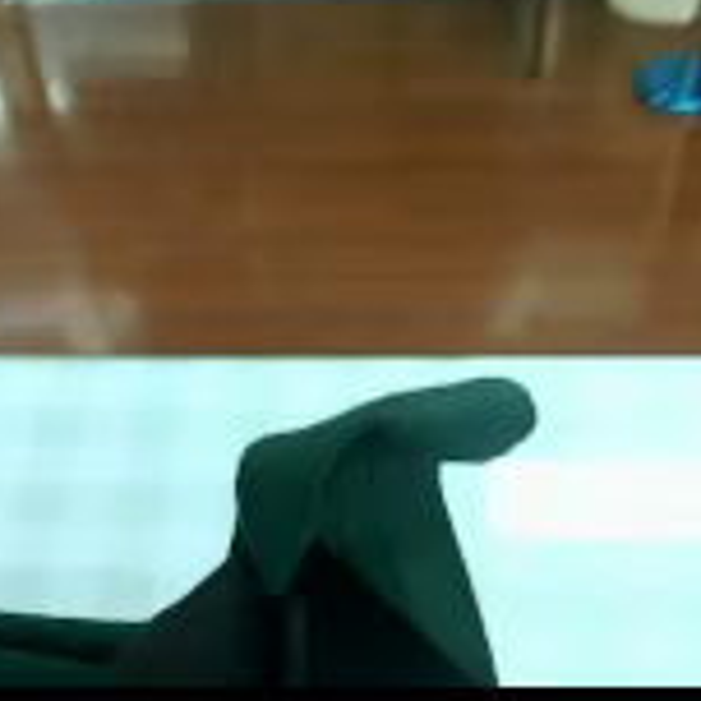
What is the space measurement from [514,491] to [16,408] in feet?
1.322

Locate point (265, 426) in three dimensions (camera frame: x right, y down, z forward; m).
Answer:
(-0.068, 0.061, 0.838)

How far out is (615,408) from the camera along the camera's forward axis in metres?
0.849

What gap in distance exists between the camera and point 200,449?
822 mm

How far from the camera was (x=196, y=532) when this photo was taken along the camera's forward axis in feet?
2.510

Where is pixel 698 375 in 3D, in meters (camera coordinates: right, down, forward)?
(0.278, 0.020, 0.871)

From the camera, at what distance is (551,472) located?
80.3cm

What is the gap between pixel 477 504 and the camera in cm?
78.0

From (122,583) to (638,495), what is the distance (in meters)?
0.378

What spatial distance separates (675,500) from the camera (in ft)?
2.576

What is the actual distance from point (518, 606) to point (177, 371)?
1.121ft

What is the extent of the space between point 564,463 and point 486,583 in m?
0.127

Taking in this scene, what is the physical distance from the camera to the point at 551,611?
0.719 metres

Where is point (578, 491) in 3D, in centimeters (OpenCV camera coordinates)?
(16.7, 10.3, 79.0)

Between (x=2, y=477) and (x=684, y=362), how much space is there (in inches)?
21.76

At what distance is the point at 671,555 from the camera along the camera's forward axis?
75.2 cm

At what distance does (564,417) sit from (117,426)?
0.354 m

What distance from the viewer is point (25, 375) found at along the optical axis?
0.875m
